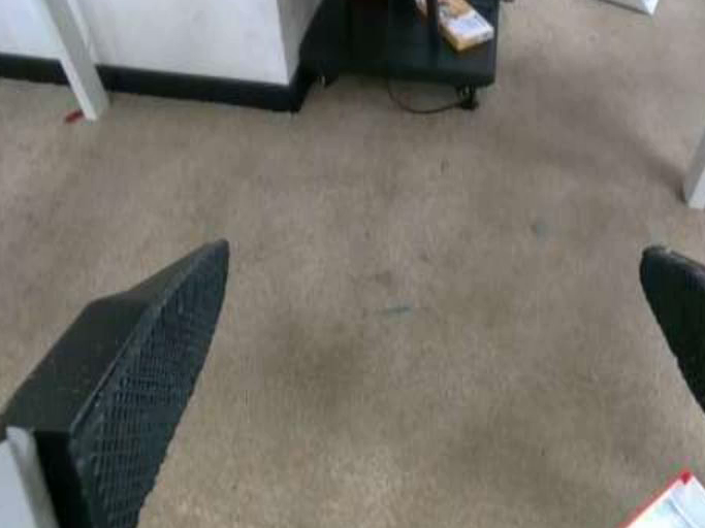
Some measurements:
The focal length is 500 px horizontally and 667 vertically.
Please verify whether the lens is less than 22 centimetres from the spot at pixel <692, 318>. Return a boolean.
true
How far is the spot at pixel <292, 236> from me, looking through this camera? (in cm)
86.7
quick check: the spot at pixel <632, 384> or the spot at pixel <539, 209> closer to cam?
spot at pixel <632, 384>
